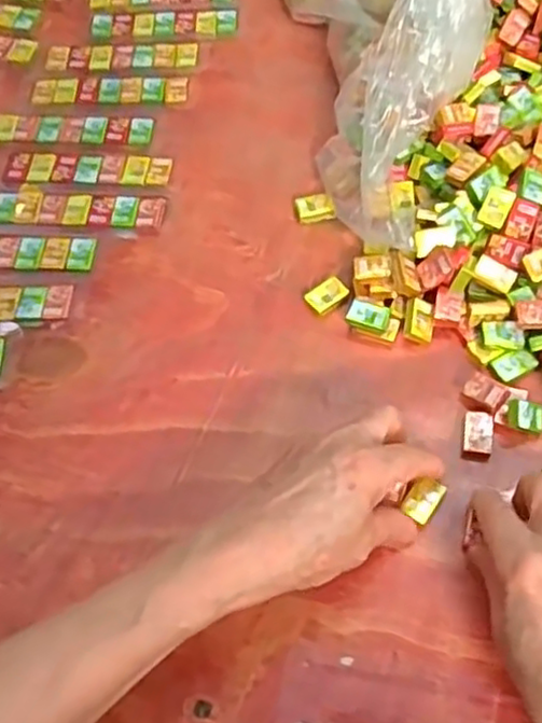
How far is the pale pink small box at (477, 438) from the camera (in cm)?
42.5
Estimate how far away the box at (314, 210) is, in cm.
50.4
